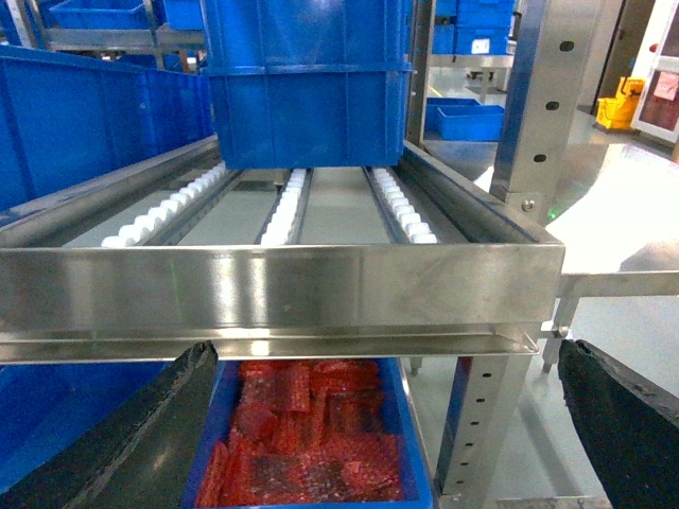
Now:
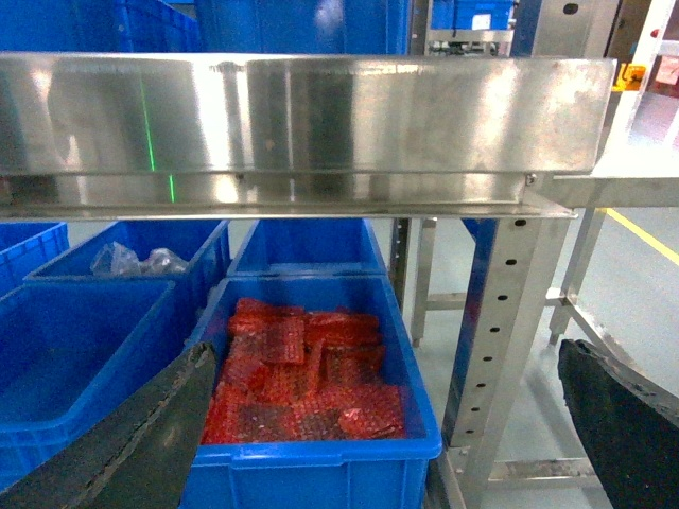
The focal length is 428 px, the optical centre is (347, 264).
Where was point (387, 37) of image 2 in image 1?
[385, 116]
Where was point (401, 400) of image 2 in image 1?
[398, 451]
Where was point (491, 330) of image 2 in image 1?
[478, 401]
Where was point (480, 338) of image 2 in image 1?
[468, 403]
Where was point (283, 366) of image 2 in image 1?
[290, 414]
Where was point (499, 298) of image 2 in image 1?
[484, 375]
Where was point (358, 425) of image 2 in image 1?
[358, 478]
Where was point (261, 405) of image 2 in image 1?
[271, 457]
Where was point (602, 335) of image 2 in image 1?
hidden
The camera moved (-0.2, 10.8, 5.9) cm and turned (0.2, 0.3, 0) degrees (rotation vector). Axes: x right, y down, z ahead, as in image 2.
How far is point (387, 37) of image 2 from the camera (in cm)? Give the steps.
Match in image 1: (385, 116)
Lens distortion: small
Corrected for the turn = (385, 116) rotated by (-0.2, -0.3, 0) degrees = (383, 118)
Parallax in y = 118 - 37 = 81 px
Pixels from centre = 118 - 264 = -146 px
Depth = (focal length × move down - pixels from centre × move ahead) / parallax = (428 × 10.8 - (-146) × 5.9) / 81 = (4622.4 - (-861.4)) / 81 = 5483.8 / 81 = 67.7 cm
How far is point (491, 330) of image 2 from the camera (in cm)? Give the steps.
Match in image 1: (478, 401)
Lens distortion: small
Corrected for the turn = (478, 401) rotated by (-0.2, -0.3, 0) degrees = (476, 402)
Parallax in y = 402 - 330 = 72 px
Pixels from centre = 402 - 264 = 138 px
Depth = (focal length × move down - pixels from centre × move ahead) / parallax = (428 × 10.8 - 138 × 5.9) / 72 = (4622.4 - 814.2) / 72 = 3808.2 / 72 = 52.9 cm
